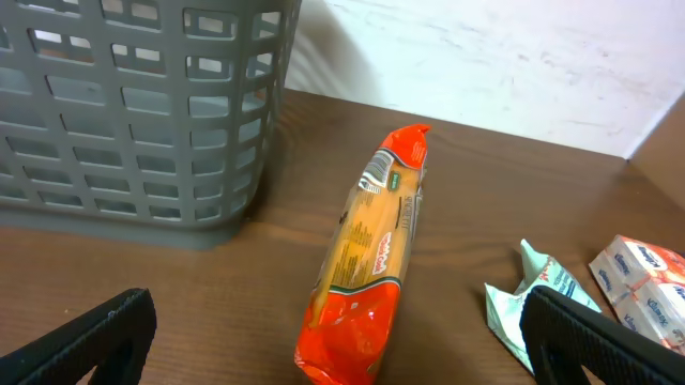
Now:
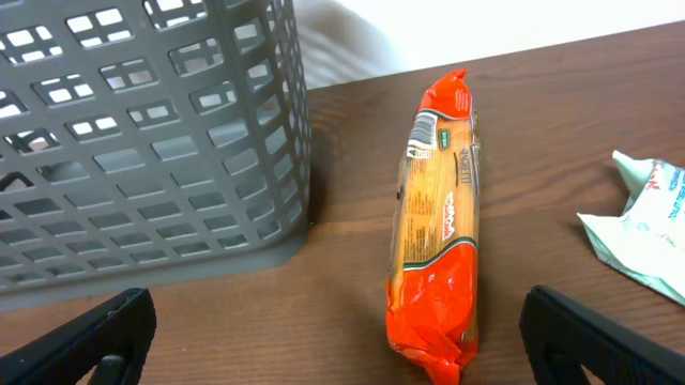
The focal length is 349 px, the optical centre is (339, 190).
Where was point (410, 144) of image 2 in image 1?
[364, 176]
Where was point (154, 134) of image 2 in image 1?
[131, 79]
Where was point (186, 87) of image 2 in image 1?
[187, 48]
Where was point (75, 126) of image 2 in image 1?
[40, 32]
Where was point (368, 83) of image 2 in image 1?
[336, 103]
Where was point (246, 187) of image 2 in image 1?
[203, 165]
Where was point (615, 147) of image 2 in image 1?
[523, 235]
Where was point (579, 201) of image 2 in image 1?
[486, 272]
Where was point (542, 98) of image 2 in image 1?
[479, 174]
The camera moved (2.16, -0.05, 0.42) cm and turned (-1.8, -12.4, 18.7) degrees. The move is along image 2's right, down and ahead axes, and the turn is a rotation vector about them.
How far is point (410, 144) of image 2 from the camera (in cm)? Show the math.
Same point in image 1: (364, 176)
Lens distortion: small
With the camera's turn undone = (364, 176) rotated by (1.8, 12.4, -18.7) degrees = (433, 144)
Disparity in x = 433 - 410 = 23 px
Pixels from centre = 433 - 339 = 94 px
Depth = (focal length · move right - pixels from centre · move ahead) / disparity = (349 · 2.16 - 94 · 0.42) / 23 = (753.84 - 39.48) / 23 = 714.36 / 23 = 31.1 cm
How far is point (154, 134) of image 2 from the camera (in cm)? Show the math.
Same point in image 1: (131, 79)
Lens distortion: small
With the camera's turn undone = (131, 79) rotated by (1.8, 12.4, -18.7) degrees = (198, 134)
Disparity in x = 198 - 154 = 44 px
Pixels from centre = 198 - 339 = -141 px
Depth = (focal length · move right - pixels from centre · move ahead) / disparity = (349 · 2.16 - (-141) · 0.42) / 44 = (753.84 - (-59.22)) / 44 = 813.06 / 44 = 18.5 cm
